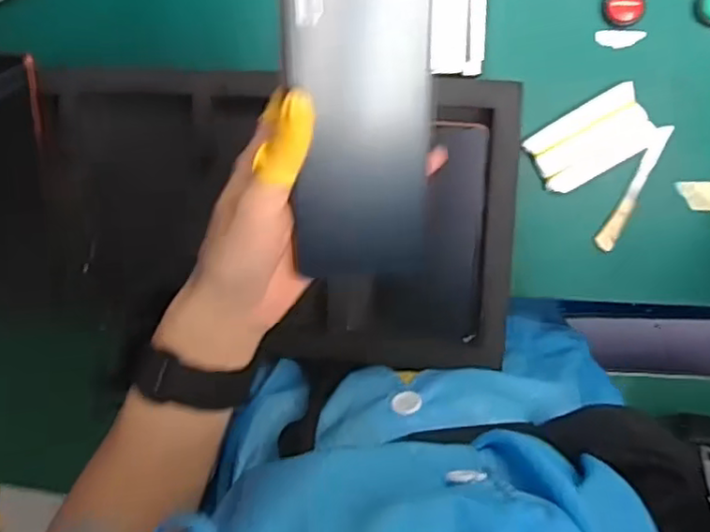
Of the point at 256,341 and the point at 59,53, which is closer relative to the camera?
the point at 256,341

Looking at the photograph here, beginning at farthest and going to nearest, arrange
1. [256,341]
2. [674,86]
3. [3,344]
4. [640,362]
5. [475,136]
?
[640,362], [3,344], [674,86], [475,136], [256,341]

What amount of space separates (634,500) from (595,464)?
3.0cm

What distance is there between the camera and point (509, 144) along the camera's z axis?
1.492 ft

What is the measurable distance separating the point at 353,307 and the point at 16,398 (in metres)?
0.577

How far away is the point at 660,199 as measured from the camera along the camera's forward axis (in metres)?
0.538

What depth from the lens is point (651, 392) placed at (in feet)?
2.525

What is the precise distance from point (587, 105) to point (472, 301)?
195 mm

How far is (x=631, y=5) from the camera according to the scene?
0.499 metres

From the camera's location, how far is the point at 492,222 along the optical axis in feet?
1.543

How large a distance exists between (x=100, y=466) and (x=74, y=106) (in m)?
0.296

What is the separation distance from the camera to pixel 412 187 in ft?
1.601

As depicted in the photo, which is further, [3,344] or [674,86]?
[3,344]

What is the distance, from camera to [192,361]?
12.58 inches

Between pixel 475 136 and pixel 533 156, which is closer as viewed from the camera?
pixel 475 136

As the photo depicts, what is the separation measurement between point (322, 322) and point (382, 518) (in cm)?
26.3

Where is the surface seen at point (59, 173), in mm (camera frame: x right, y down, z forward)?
(-245, -76, 494)

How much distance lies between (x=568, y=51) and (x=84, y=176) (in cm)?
41.8

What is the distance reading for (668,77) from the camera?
20.12 inches

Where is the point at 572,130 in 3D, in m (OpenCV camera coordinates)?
(0.180, -0.115, 0.525)

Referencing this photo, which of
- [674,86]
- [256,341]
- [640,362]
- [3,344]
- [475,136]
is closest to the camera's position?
[256,341]

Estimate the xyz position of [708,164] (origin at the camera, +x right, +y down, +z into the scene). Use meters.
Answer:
(0.285, -0.085, 0.525)

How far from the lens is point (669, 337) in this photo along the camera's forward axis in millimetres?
1137
